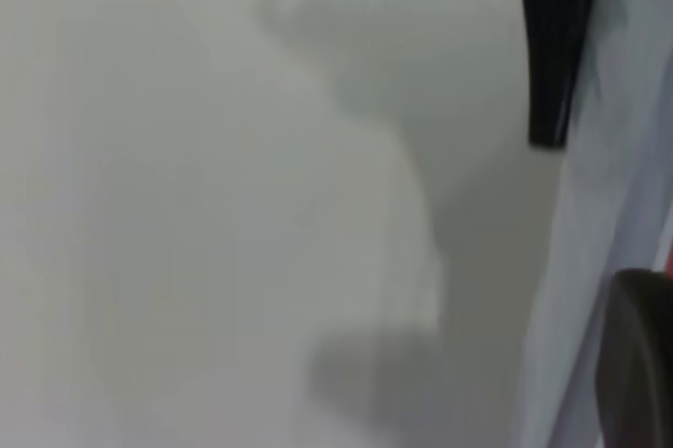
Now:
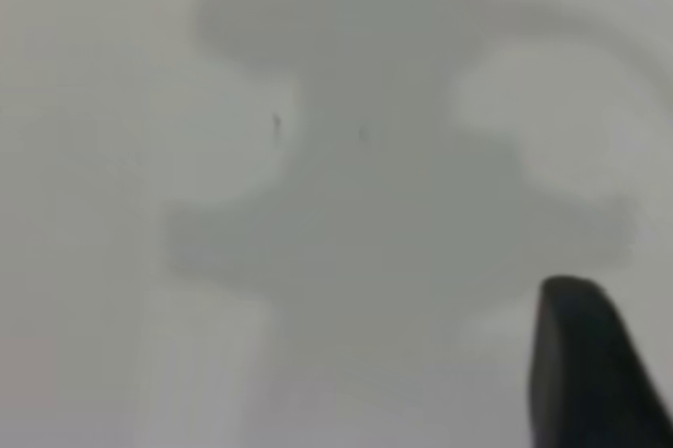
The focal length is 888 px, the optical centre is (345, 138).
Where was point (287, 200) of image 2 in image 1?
out of view
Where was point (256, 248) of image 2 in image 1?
out of view
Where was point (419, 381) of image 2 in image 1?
out of view
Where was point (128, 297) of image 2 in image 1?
out of view
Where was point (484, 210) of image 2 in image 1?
out of view
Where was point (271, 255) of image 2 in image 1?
out of view
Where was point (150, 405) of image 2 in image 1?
out of view
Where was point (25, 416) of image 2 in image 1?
out of view
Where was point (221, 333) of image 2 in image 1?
out of view
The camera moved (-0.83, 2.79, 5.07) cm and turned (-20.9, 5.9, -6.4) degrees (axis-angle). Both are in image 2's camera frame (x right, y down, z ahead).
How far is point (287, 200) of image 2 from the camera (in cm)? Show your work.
Same point in image 1: out of view, so can't triangulate
Estimated depth ≈ 28.5 cm
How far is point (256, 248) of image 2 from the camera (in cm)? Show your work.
Same point in image 1: out of view, so can't triangulate
Estimated depth ≈ 28.7 cm
